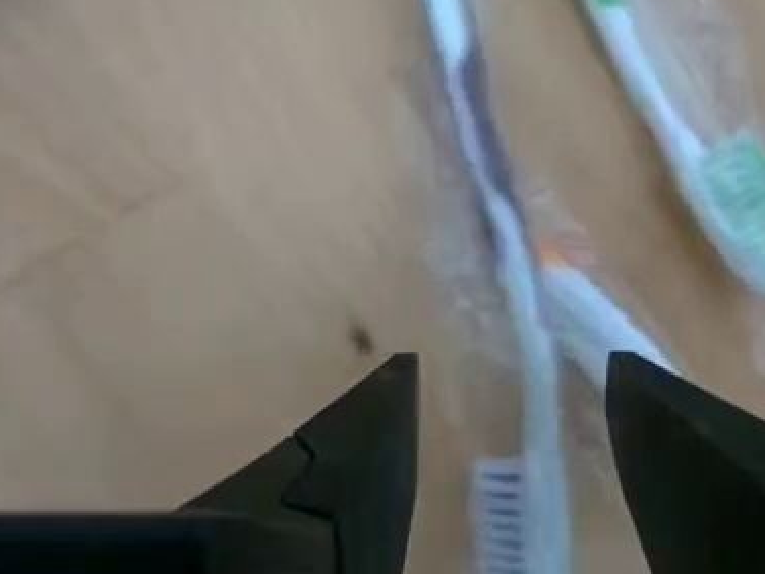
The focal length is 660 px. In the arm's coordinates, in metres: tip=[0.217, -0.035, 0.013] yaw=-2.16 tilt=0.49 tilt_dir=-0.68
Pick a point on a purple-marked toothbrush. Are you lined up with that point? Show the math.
Purple-marked toothbrush: pixel (507, 253)
Going straight down, the gripper lands at: (495, 373)
Gap right in the image ≈ 0.002 m
Gap up in the image ≈ 0.023 m
Image right, in the arm's axes = (cos(yaw), sin(yaw)) = (cos(-2.16), sin(-2.16)) = (-0.556, -0.831)
Image up, in the arm's axes = (-sin(yaw), cos(yaw)) = (0.831, -0.556)
Move = gap right × image right + gap up × image up = 0.002 × (-0.556, -0.831) + 0.023 × (0.831, -0.556) = (0.018, -0.014) m
New position = tip + move = (0.217, -0.035) + (0.018, -0.014) = (0.235, -0.049) m
Length of the move = √(0.018² + (-0.014)²) = 0.023 m
Lined up (within 0.02 m)? 0.023 ≥ 0.02, so no
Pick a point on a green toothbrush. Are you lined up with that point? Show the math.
Green toothbrush: pixel (668, 100)
Going straight down, the gripper lands at: (495, 373)
Gap right in the image ≈ 0.036 m
Gap up in the image ≈ 0.056 m
Image right, in the arm's axes = (cos(yaw), sin(yaw)) = (cos(-2.16), sin(-2.16)) = (-0.556, -0.831)
Image up, in the arm's axes = (-sin(yaw), cos(yaw)) = (0.831, -0.556)
Move = gap right × image right + gap up × image up = 0.036 × (-0.556, -0.831) + 0.056 × (0.831, -0.556) = (0.027, -0.061) m
New position = tip + move = (0.217, -0.035) + (0.027, -0.061) = (0.244, -0.096) m
Length of the move = √(0.027² + (-0.061)²) = 0.067 m
Lined up (within 0.02 m)? 0.067 ≥ 0.02, so no
